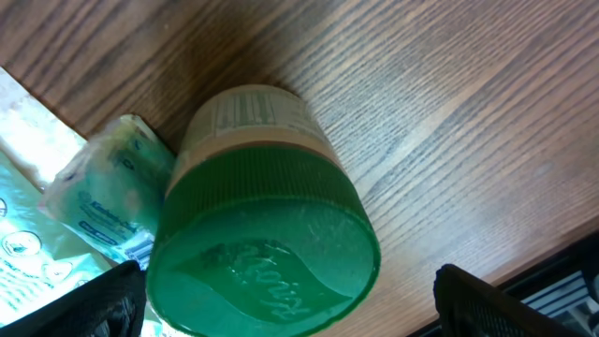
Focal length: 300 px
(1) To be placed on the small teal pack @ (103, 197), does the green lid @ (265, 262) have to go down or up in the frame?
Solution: Up
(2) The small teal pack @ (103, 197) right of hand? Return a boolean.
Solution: False
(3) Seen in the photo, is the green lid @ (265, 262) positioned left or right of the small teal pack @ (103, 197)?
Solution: Right
